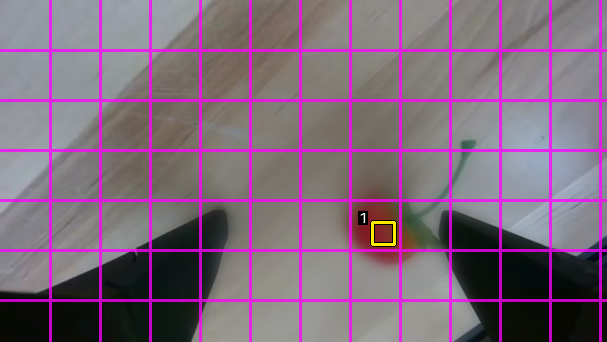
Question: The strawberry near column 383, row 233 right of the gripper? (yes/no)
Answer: yes

